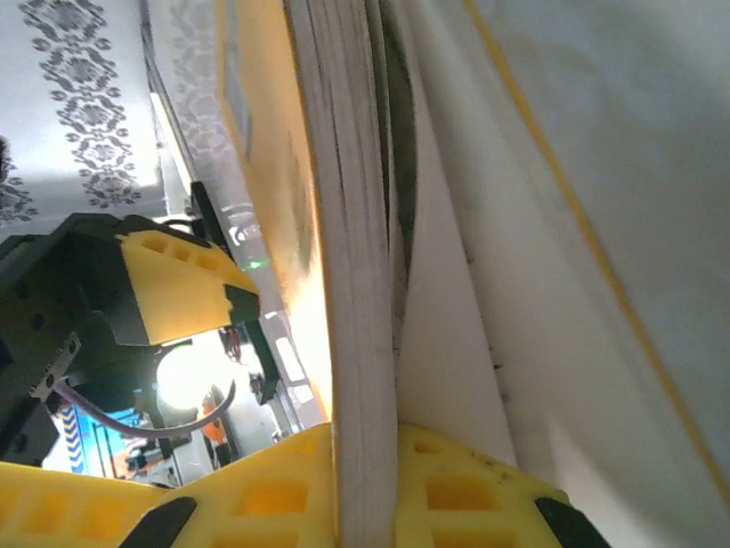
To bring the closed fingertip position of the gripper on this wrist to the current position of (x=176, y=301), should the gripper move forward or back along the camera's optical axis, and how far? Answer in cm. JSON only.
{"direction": "forward", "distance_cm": 11.1}

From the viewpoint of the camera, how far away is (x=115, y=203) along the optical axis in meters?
0.657

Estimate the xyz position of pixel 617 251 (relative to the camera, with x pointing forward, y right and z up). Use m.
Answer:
(0.076, 0.043, 0.005)

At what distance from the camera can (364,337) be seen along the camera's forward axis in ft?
0.208

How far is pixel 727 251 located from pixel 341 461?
0.061 metres

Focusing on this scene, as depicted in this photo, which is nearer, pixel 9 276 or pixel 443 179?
pixel 443 179

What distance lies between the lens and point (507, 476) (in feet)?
0.229

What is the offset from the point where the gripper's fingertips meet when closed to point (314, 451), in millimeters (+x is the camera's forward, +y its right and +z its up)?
(-16, -9, 5)

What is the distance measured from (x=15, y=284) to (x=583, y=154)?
0.179 metres

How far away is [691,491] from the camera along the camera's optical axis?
0.075 m

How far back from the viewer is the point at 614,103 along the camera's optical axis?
7.0 centimetres

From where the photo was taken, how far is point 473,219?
0.344 feet

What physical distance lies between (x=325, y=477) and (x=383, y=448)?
0.49 inches

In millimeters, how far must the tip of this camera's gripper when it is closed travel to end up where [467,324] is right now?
34

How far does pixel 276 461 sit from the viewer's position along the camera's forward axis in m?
0.074

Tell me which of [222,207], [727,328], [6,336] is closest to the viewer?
[727,328]

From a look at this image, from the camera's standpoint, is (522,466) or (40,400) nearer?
(522,466)

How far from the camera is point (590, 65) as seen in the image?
7.2 centimetres

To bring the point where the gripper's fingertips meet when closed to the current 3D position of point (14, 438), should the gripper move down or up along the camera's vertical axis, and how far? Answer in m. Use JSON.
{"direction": "down", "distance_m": 0.020}

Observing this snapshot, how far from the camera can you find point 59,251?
0.592ft

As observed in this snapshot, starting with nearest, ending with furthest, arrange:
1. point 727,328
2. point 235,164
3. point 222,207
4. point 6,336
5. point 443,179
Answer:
point 727,328
point 443,179
point 6,336
point 235,164
point 222,207

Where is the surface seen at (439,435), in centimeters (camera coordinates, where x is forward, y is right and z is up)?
(8.4, 1.4, -2.9)

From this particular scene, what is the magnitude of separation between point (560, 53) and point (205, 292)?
0.170 m

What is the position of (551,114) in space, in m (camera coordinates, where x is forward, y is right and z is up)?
(0.080, 0.034, 0.030)

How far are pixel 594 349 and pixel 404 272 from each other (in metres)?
0.039

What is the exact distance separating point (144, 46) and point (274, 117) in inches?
17.25

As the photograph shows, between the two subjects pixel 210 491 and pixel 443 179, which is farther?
pixel 443 179
